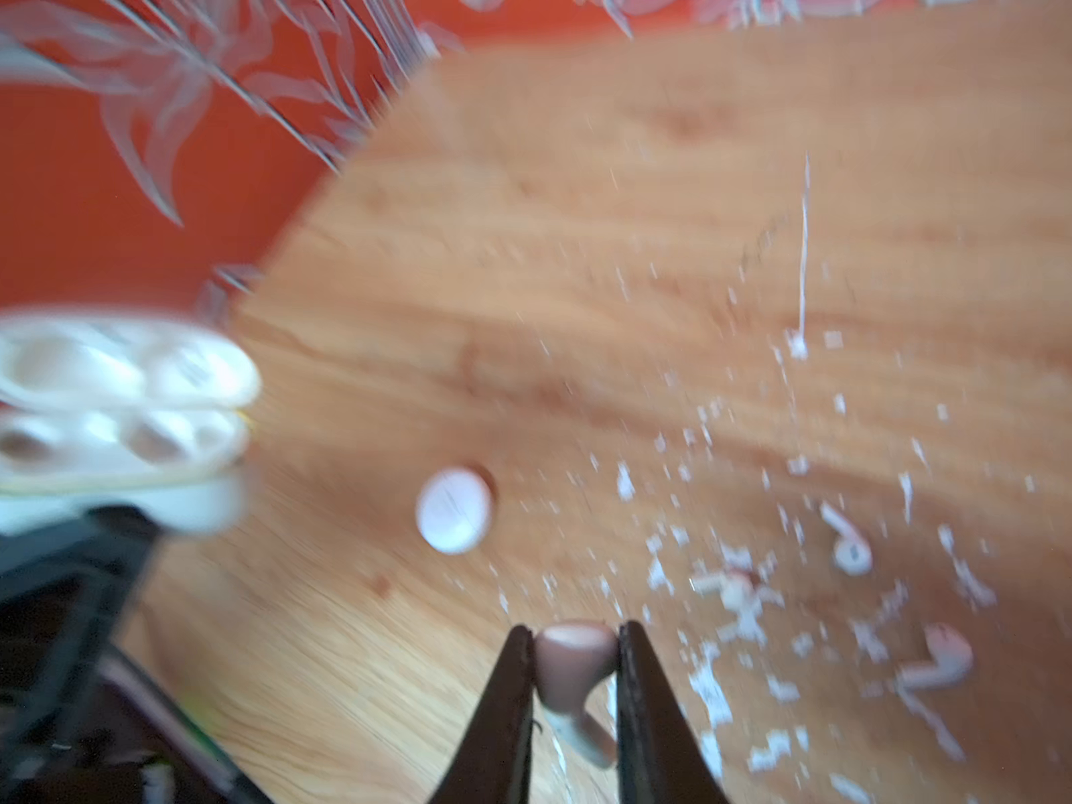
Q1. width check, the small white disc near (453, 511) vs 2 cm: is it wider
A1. yes

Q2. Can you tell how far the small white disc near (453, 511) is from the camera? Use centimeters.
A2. I'd say 28.9 cm.

